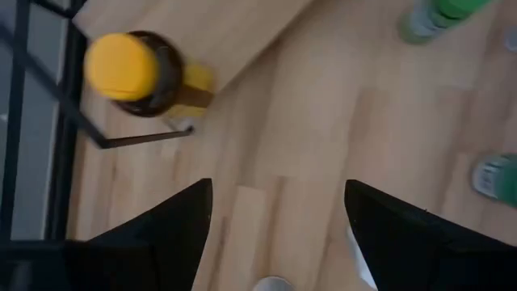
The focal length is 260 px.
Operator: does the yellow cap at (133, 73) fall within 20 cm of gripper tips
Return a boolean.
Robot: True
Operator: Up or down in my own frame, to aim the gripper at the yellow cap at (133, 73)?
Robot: Up
